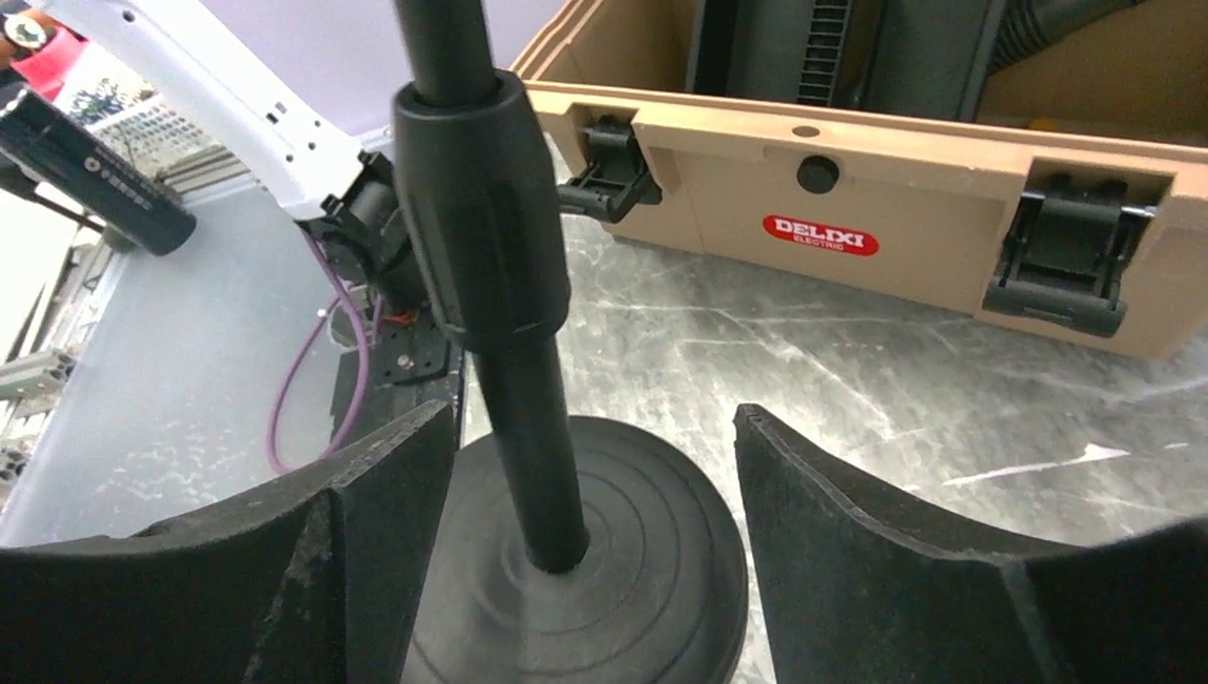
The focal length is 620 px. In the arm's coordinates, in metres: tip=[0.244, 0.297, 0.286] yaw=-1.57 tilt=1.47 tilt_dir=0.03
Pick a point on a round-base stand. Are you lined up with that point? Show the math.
Round-base stand: pixel (636, 620)
Spot straight below the gripper: (591, 416)
Error right in the image ≈ -0.001 m
Error up in the image ≈ -0.039 m
Image right, in the arm's axes = (cos(yaw), sin(yaw)) = (cos(-1.57), sin(-1.57)) = (0.001, -1.000)
Image up, in the arm's axes = (-sin(yaw), cos(yaw)) = (1.000, 0.001)
Move = error right × image right + error up × image up = -0.001 × (0.001, -1.000) + (-0.039) × (1.000, 0.001) = (-0.039, 0.001) m
Goal = tip + move = (0.244, 0.297) + (-0.039, 0.001) = (0.205, 0.298) m
Distance to move = √((-0.039)² + 0.001²) = 0.039 m
Lined up (within 0.02 m)? 0.039 ≥ 0.02, so no
